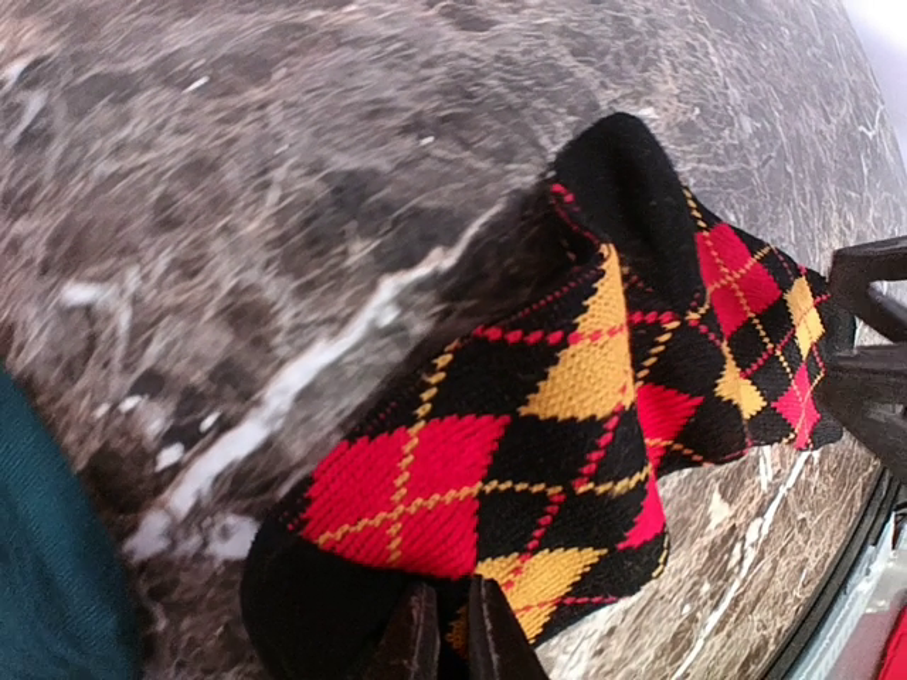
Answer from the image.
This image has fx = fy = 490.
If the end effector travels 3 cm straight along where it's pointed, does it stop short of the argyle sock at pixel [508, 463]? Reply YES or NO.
NO
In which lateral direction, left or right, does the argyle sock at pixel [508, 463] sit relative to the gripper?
right
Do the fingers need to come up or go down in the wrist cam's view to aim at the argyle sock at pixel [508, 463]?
up
